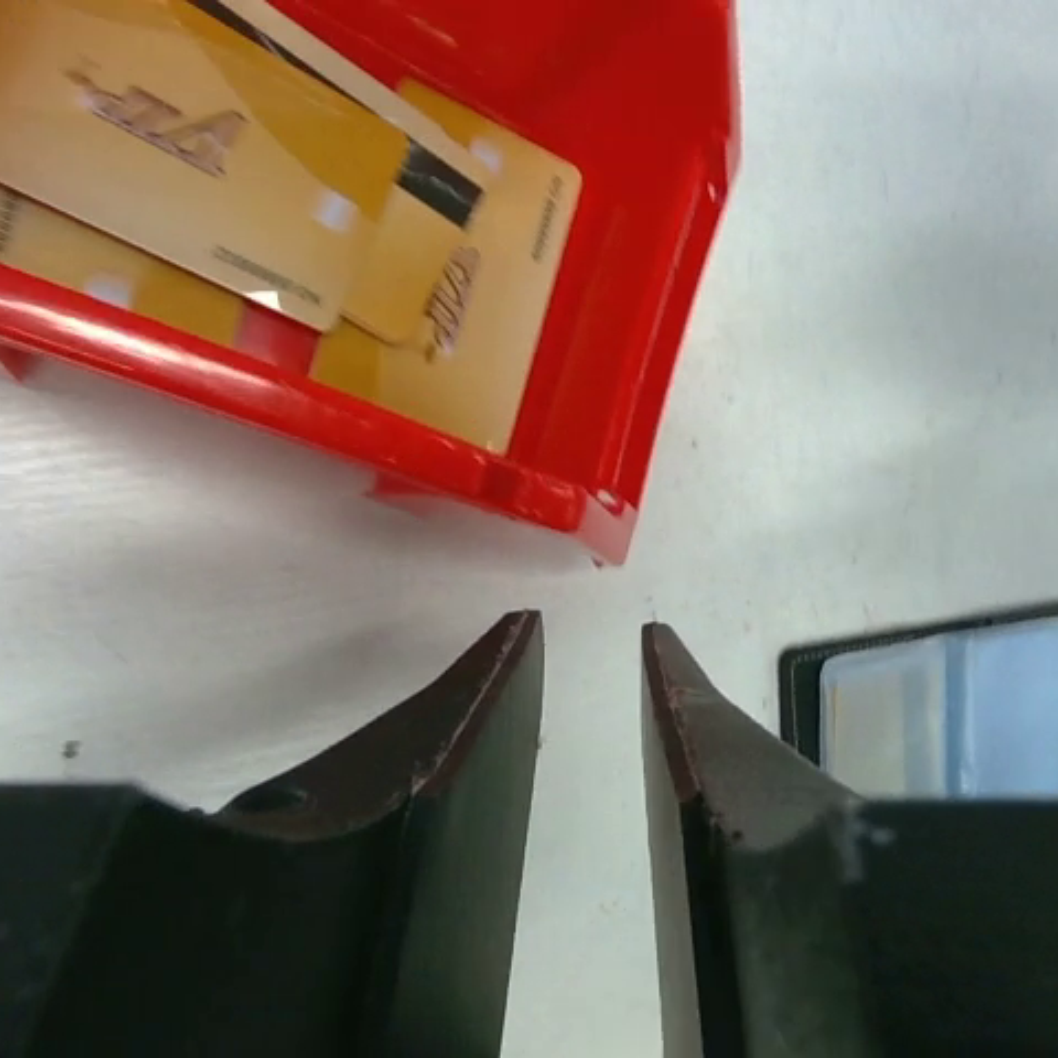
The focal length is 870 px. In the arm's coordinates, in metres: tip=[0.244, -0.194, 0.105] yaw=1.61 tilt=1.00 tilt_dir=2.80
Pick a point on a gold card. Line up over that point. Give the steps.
Gold card: at (7, 225)
Spot straight below the gripper: (426, 603)
Gap right in the picture ≈ -0.093 m
Gap up in the picture ≈ 0.082 m
Picture right, in the arm's axes = (cos(yaw), sin(yaw)) = (cos(1.61), sin(1.61)) = (-0.039, 0.999)
Picture up, in the arm's axes = (-sin(yaw), cos(yaw)) = (-0.999, -0.039)
Move = gap right * picture right + gap up * picture up = -0.093 * (-0.039, 0.999) + 0.082 * (-0.999, -0.039) = (-0.078, -0.096) m
Goal = tip + move = (0.244, -0.194) + (-0.078, -0.096) = (0.166, -0.290) m
Length of the move = sqrt((-0.078)^2 + (-0.096)^2) = 0.124 m
Lined up already (within 0.02 m)? 0.124 >= 0.02, so no
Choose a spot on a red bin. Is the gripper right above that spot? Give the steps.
Red bin: at (624, 87)
Spot straight below the gripper: (426, 603)
Gap right in the picture ≈ 0.034 m
Gap up in the picture ≈ 0.128 m
Picture right, in the arm's axes = (cos(yaw), sin(yaw)) = (cos(1.61), sin(1.61)) = (-0.039, 0.999)
Picture up, in the arm's axes = (-sin(yaw), cos(yaw)) = (-0.999, -0.039)
Move = gap right * picture right + gap up * picture up = 0.034 * (-0.039, 0.999) + 0.128 * (-0.999, -0.039) = (-0.129, 0.029) m
Goal = tip + move = (0.244, -0.194) + (-0.129, 0.029) = (0.115, -0.165) m
Length of the move = sqrt((-0.129)^2 + 0.029^2) = 0.132 m
Lined up (within 0.02 m)? 0.132 >= 0.02, so no
